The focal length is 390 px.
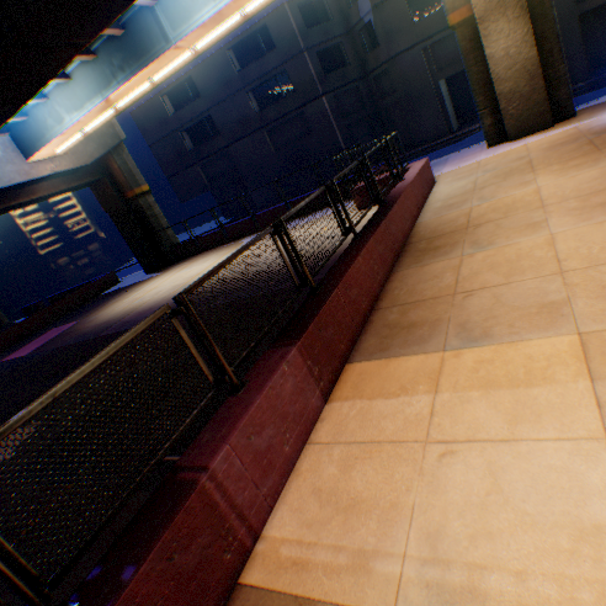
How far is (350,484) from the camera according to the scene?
13.0 ft

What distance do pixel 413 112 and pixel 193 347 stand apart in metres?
25.7

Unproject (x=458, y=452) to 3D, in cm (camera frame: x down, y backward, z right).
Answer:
(139, -367, 147)

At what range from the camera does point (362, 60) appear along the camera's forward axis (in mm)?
26600

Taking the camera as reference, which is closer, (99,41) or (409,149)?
(99,41)

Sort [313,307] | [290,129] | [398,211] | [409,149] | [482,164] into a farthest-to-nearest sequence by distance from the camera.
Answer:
1. [290,129]
2. [409,149]
3. [482,164]
4. [398,211]
5. [313,307]

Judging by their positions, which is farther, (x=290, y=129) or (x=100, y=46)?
(x=290, y=129)

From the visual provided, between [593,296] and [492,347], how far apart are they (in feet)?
4.67

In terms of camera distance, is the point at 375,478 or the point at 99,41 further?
the point at 99,41

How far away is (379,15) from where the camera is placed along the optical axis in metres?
22.9

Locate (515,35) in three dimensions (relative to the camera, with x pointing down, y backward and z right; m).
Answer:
(-9.04, -12.39, 7.18)

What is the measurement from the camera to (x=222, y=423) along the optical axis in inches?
163

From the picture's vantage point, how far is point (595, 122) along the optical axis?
11.4 metres

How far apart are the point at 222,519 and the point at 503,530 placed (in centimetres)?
230

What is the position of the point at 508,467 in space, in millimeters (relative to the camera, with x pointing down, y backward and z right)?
(1386, -3319, 1748)

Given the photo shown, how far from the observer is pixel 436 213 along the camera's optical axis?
10.4 m

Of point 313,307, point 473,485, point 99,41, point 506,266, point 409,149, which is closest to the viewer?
point 473,485

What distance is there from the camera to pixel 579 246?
226 inches

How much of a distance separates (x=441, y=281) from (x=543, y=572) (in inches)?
190

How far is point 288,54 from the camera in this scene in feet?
86.0

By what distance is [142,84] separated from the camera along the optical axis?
602 inches

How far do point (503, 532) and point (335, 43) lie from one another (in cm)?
3044

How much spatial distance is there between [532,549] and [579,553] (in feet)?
0.92
